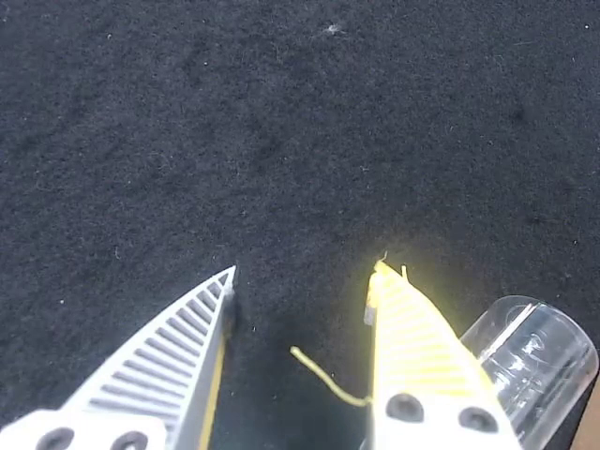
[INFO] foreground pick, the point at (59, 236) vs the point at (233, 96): The point at (59, 236).
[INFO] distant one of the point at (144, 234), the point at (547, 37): The point at (547, 37).
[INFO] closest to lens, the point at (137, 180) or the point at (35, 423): The point at (35, 423).
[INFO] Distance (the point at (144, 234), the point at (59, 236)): 3.1 cm.
